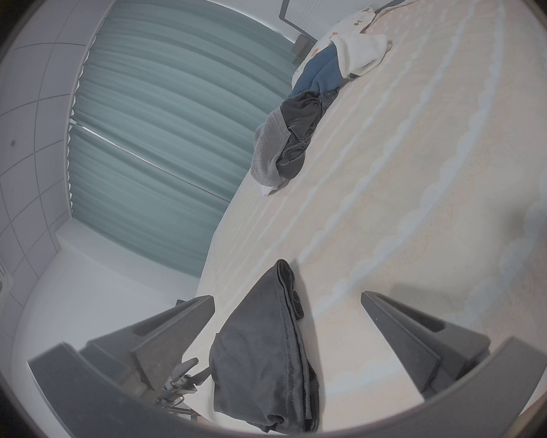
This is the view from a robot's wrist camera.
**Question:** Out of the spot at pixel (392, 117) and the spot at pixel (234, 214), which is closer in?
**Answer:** the spot at pixel (392, 117)

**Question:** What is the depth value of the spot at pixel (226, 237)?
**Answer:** 821 mm

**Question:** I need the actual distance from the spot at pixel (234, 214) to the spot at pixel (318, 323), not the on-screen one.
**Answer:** 833 mm

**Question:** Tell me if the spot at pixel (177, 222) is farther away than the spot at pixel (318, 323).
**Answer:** yes

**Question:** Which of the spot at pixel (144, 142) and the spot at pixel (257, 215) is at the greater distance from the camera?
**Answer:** the spot at pixel (144, 142)

